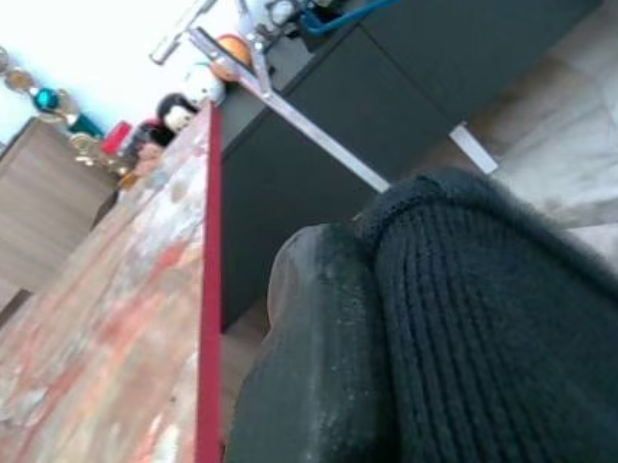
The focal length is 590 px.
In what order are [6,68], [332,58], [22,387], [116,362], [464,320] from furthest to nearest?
[6,68], [332,58], [22,387], [116,362], [464,320]

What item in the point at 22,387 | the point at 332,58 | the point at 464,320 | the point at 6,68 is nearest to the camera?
the point at 464,320

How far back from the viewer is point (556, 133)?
1.291m

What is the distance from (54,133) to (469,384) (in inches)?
63.71

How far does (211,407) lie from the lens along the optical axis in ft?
1.359

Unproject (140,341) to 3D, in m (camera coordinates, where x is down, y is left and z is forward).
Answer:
(0.098, 0.150, 0.536)

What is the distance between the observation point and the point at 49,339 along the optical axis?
0.774 meters

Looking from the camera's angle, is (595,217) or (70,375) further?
(595,217)

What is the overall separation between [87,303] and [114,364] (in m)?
0.212

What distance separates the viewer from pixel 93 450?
1.584ft

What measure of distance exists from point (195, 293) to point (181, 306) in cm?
1.7

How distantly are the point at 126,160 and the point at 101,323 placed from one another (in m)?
0.867

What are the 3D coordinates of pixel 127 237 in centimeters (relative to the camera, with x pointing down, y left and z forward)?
(0.7, 24.0, 79.1)

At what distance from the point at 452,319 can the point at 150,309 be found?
0.523 metres

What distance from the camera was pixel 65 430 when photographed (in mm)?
555

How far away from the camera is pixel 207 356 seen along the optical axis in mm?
458

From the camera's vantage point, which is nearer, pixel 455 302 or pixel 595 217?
pixel 455 302

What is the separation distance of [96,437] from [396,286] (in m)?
0.486

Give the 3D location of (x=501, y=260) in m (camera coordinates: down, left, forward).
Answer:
(0.004, -0.026, 0.077)

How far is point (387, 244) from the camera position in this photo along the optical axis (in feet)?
0.267

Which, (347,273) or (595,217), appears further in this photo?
(595,217)

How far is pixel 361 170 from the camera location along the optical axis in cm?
82.9

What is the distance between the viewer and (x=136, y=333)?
0.557m
